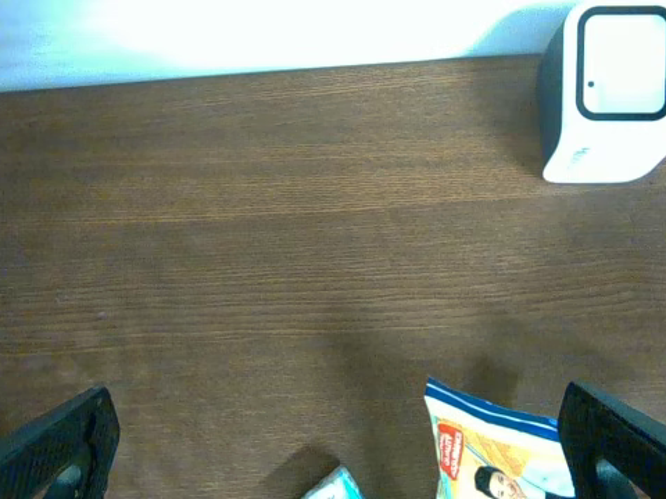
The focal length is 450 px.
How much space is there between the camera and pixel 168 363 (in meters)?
0.361

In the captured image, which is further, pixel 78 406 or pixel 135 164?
pixel 135 164

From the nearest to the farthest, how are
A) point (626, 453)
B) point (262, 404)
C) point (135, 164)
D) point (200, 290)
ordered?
point (626, 453)
point (262, 404)
point (200, 290)
point (135, 164)

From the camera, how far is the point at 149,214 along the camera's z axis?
39.9 cm

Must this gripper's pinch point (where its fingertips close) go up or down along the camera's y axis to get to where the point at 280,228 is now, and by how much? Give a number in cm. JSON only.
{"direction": "up", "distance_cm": 5.2}

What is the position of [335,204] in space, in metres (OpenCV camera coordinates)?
(0.002, -0.039, 0.394)

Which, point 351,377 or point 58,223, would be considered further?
point 58,223

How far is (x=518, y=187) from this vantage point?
1.288ft

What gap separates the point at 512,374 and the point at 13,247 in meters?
0.434

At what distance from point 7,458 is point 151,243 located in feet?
1.128

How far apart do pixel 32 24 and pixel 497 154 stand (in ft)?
1.336

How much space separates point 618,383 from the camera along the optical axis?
0.342 m

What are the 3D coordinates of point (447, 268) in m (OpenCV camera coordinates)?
(0.096, 0.016, 0.374)

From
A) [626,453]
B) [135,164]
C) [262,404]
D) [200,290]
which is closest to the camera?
[626,453]

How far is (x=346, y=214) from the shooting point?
39.1 centimetres

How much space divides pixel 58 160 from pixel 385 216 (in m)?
0.304

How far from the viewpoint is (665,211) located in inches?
15.02

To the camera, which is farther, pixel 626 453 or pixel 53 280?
pixel 53 280

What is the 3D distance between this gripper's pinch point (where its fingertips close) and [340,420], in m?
0.266

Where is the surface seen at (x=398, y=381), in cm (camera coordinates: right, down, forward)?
(5.1, 10.3, 35.0)

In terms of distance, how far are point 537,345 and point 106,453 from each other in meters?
0.336

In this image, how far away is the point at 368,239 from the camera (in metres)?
0.384

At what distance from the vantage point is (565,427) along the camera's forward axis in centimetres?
9.2

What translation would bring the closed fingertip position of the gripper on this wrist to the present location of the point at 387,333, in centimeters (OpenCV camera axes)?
(4.3, 3.3, 26.6)

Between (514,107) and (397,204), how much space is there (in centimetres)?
14.8

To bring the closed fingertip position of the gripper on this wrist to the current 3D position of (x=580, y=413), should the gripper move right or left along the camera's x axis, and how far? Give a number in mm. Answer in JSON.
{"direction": "right", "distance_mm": 48}

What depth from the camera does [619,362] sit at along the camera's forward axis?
347 mm
